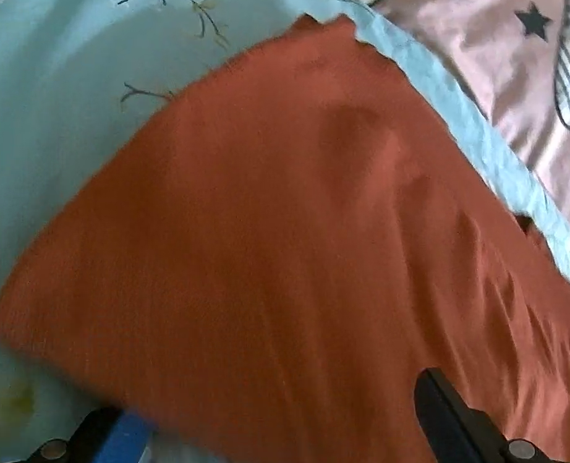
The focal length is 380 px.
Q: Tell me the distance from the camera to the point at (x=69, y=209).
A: 11.0 cm.
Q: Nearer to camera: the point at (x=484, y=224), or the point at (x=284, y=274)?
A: The point at (x=284, y=274).
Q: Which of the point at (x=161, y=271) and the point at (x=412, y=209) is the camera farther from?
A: The point at (x=412, y=209).
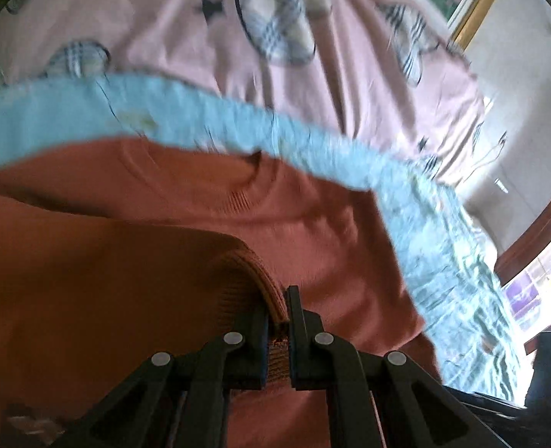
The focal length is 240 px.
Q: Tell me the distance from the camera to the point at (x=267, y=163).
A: 28.4 cm.
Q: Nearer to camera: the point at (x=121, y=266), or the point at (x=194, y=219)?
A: The point at (x=121, y=266).
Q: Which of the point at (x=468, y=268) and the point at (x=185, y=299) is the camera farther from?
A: The point at (x=468, y=268).
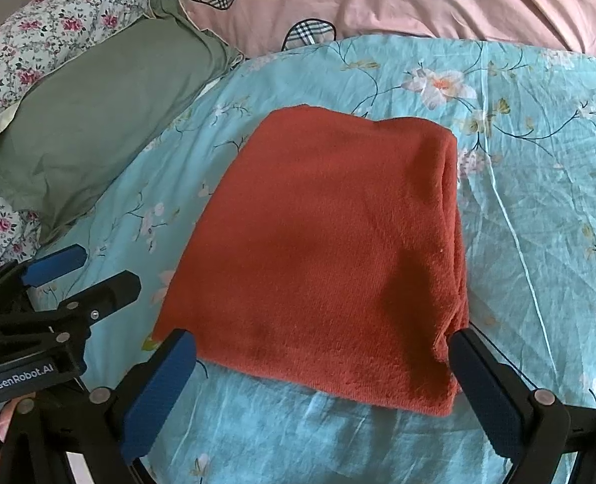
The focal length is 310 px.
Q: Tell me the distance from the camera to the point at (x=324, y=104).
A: 41.8 cm.
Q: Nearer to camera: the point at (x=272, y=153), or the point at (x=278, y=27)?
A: The point at (x=272, y=153).
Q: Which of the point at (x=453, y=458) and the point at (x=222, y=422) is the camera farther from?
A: The point at (x=222, y=422).
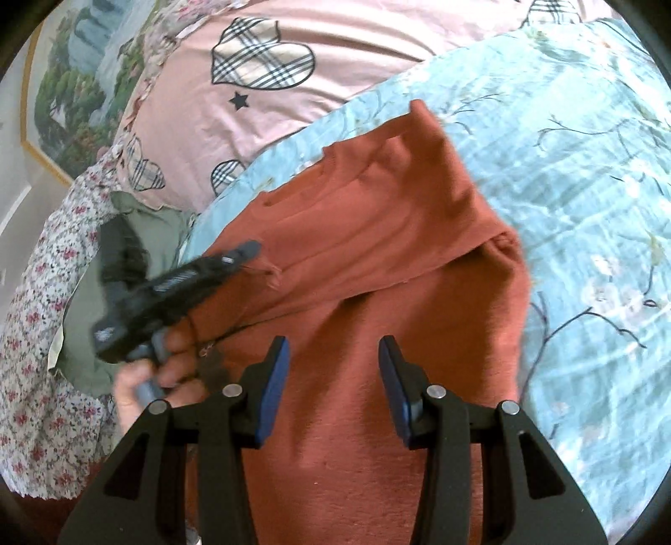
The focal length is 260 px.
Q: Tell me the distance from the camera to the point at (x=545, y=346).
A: 10.0 cm.
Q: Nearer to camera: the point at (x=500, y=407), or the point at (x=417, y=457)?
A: The point at (x=500, y=407).
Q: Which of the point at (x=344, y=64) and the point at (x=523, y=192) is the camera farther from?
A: The point at (x=344, y=64).
